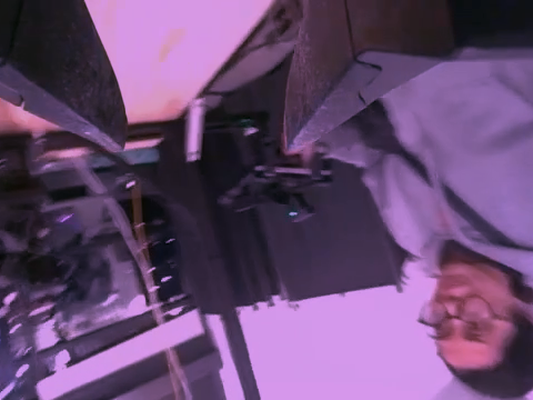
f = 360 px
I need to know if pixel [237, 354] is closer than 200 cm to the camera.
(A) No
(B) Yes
(B)
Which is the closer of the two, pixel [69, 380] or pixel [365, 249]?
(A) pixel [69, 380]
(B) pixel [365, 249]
(B)
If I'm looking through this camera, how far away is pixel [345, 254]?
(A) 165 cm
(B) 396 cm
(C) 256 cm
(C)
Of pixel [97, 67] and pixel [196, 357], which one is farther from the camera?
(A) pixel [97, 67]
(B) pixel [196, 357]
(B)
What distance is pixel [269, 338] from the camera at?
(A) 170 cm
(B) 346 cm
(B)
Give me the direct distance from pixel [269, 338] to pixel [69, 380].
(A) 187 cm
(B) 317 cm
(A)
